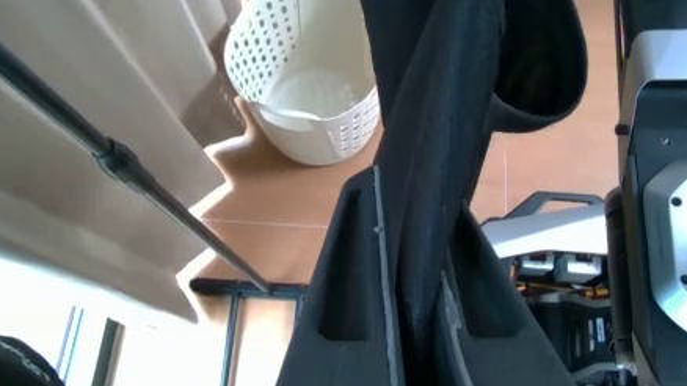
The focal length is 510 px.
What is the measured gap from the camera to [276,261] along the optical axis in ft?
4.338

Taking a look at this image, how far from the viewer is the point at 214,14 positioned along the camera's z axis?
1183 millimetres

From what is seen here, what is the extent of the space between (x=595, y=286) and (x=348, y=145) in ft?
2.157

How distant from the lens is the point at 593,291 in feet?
3.316

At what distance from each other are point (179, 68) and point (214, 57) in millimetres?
133

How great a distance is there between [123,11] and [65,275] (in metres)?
0.463

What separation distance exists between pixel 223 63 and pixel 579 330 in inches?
39.32

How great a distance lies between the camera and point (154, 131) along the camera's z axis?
103.1cm

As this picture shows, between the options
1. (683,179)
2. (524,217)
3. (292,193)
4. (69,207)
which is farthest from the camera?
(292,193)

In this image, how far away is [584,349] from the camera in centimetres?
93.5

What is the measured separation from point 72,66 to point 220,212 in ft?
2.175

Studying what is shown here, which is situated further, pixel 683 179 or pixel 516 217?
pixel 516 217

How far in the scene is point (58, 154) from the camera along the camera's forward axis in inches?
29.25

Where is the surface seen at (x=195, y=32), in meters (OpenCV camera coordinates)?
(-0.319, -0.346, 1.107)

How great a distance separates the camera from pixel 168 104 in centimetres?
108.9

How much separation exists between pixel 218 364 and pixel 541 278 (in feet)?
2.569

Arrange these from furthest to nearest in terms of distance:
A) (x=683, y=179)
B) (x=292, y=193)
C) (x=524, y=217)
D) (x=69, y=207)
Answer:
(x=292, y=193) → (x=524, y=217) → (x=69, y=207) → (x=683, y=179)

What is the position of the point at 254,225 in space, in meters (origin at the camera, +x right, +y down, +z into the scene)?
(-0.238, 0.088, 1.366)

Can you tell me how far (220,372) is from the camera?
1.222 m

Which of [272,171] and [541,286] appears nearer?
[541,286]

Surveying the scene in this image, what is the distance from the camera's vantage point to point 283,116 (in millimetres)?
1117

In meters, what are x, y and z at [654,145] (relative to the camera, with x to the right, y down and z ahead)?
(0.267, -0.041, 0.424)
